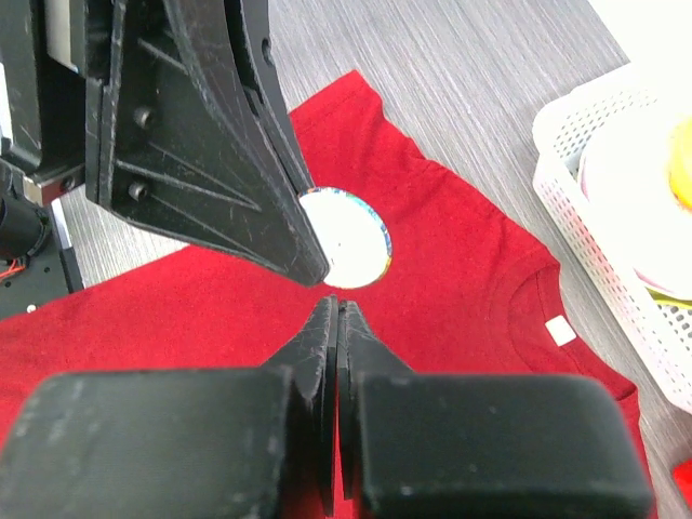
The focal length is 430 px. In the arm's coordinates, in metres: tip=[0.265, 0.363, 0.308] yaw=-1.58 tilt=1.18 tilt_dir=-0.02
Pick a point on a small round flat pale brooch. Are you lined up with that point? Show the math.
Small round flat pale brooch: at (351, 244)
Where the gripper would land if lowered straight down: (334, 364)
Error right in the picture ~ 0.004 m
Error up in the picture ~ 0.023 m
Picture right, in the arm's axes = (cos(yaw), sin(yaw)) = (cos(-1.58), sin(-1.58)) = (-0.009, -1.000)
Picture up, in the arm's axes = (-sin(yaw), cos(yaw)) = (1.000, -0.009)
Move = error right * picture right + error up * picture up = 0.004 * (-0.009, -1.000) + 0.023 * (1.000, -0.009) = (0.023, -0.004) m
Target = tip + move = (0.265, 0.363) + (0.023, -0.004) = (0.288, 0.359) m
Length of the move = sqrt(0.023**2 + (-0.004)**2) = 0.023 m
Lined up (within 0.02 m)? 0.023 >= 0.02, so no
